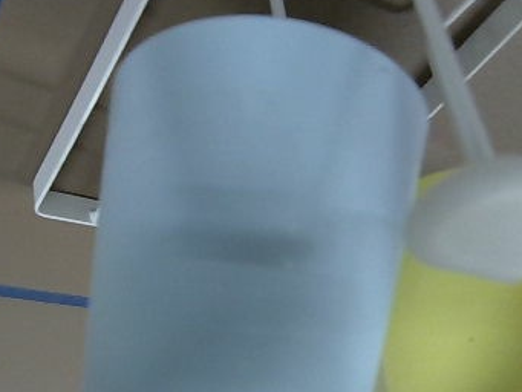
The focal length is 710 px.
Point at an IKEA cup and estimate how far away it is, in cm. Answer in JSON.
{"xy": [265, 137], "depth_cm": 12.9}
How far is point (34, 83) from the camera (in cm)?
25.1
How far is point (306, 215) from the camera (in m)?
0.129
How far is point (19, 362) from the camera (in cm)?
41.8
